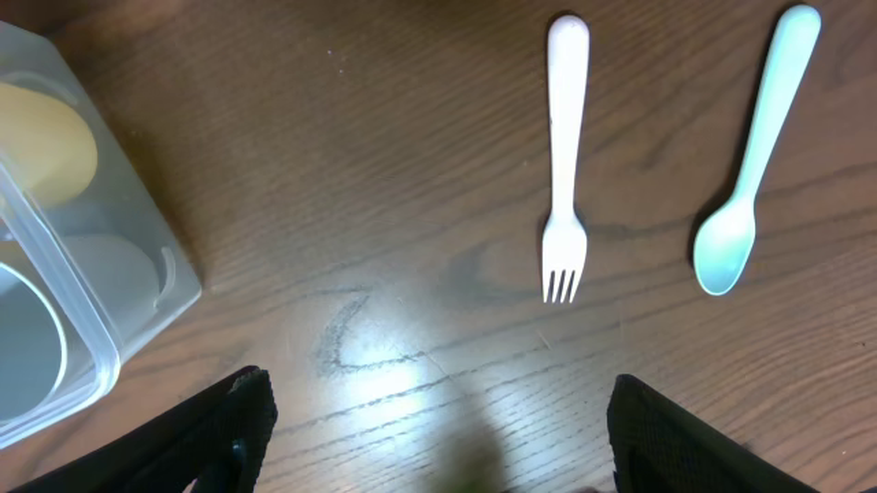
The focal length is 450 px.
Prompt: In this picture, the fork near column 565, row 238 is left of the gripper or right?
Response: Right, no doubt.

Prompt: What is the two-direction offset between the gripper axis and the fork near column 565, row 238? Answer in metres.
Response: The gripper should go 0.073m to the right and 0.031m down.

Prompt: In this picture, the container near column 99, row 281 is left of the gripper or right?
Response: Left, no doubt.

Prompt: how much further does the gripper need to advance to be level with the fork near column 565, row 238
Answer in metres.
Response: Looks like 0.161m.

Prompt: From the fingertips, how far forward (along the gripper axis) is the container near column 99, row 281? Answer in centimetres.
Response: Estimated 9.0cm.

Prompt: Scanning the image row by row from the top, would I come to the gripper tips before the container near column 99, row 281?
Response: No.

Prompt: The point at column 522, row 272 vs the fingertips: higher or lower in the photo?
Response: The point at column 522, row 272 is higher in the photo.

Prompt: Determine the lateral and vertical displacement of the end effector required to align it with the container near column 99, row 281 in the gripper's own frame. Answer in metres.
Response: It's 0.142m to the left and 0.020m down.

